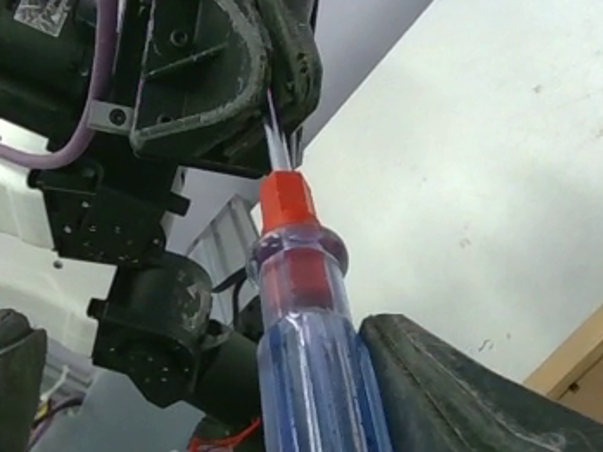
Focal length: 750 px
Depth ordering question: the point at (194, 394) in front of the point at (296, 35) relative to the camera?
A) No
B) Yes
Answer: A
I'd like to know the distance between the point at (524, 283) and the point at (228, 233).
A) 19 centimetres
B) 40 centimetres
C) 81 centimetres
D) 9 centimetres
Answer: B
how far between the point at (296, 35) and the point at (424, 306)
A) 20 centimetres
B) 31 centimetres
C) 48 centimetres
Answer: B
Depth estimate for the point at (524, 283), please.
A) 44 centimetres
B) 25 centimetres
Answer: A
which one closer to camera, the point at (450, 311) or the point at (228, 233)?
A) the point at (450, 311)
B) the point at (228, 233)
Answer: A
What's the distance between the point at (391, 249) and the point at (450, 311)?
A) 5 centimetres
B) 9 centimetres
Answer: B
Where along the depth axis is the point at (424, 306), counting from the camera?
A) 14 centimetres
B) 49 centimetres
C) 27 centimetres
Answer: B
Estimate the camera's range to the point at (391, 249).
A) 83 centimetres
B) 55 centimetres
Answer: B
